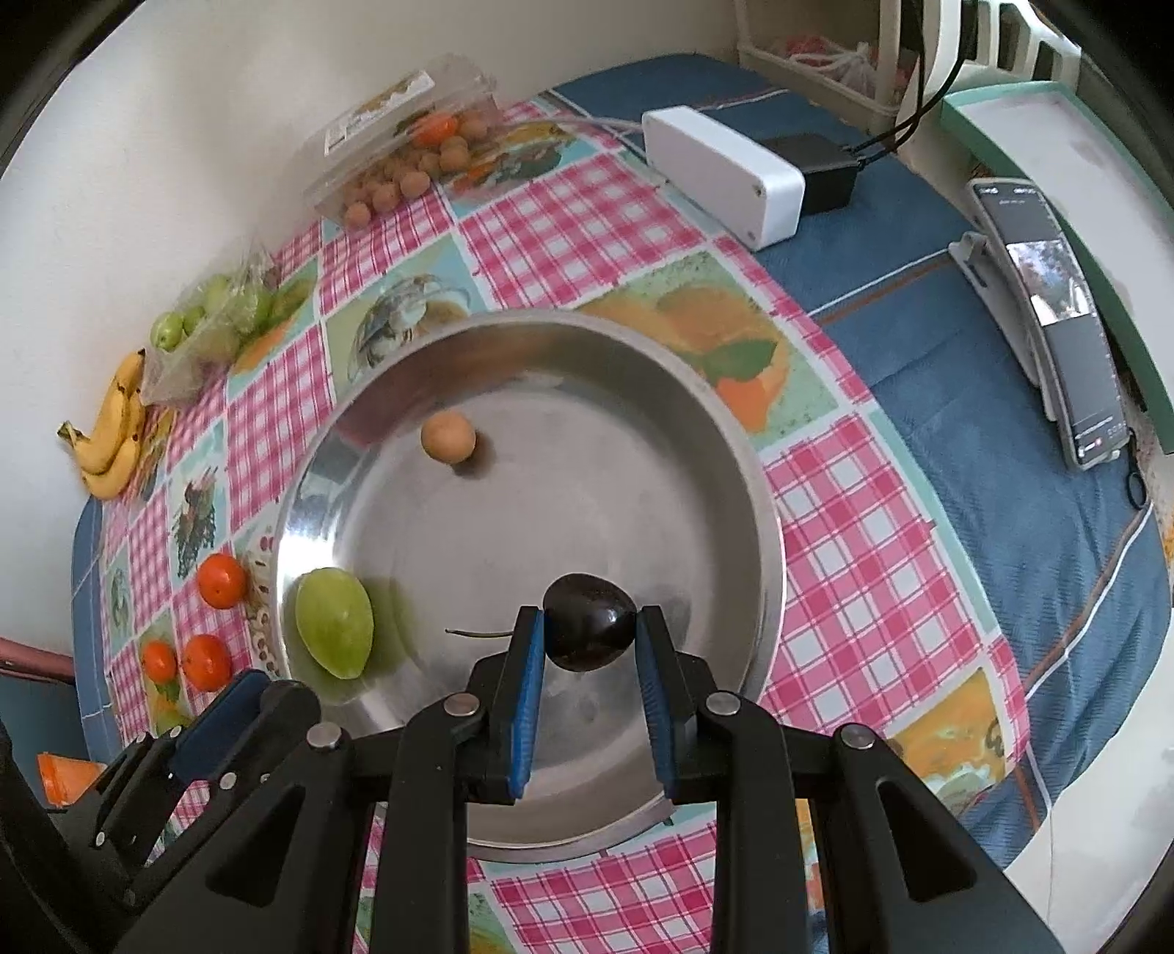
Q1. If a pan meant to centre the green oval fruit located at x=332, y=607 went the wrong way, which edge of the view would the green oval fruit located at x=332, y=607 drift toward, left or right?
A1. left

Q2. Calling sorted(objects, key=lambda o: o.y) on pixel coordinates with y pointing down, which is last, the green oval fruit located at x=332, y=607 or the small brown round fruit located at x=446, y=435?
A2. the green oval fruit

